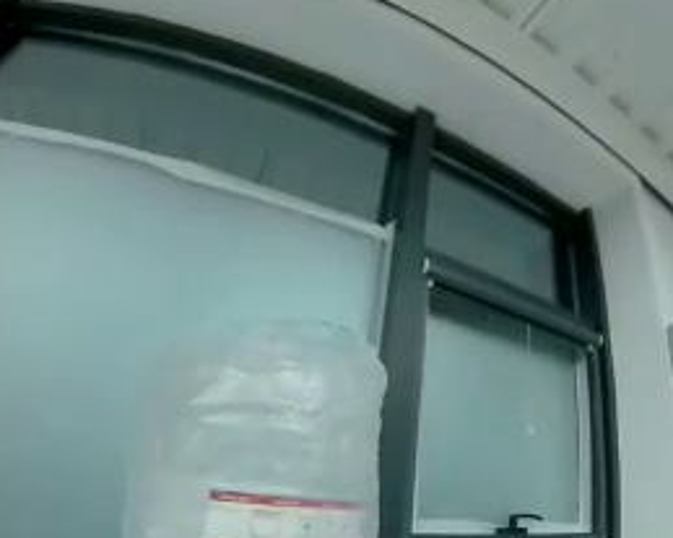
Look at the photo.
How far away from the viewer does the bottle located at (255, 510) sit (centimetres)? 27.7 cm
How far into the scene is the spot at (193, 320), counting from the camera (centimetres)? 94.7 cm
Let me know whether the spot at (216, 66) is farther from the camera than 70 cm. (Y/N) Y
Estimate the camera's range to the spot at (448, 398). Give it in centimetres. 106.0 cm
